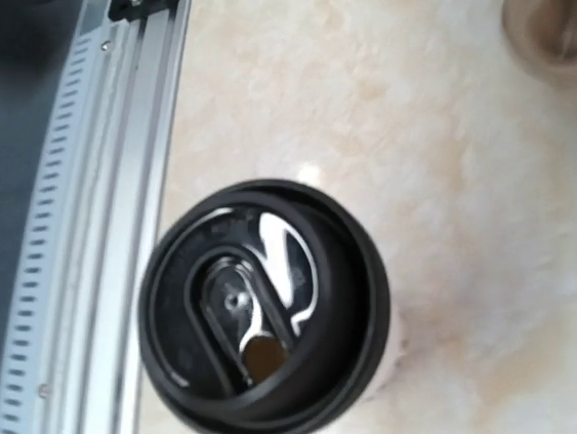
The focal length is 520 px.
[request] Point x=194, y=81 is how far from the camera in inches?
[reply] 14.2
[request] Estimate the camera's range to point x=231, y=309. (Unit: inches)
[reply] 6.2
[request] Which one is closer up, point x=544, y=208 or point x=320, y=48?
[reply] point x=544, y=208
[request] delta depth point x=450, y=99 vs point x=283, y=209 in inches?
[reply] 4.8
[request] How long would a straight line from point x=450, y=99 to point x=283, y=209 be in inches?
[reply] 6.5
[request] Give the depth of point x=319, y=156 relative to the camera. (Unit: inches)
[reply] 11.9
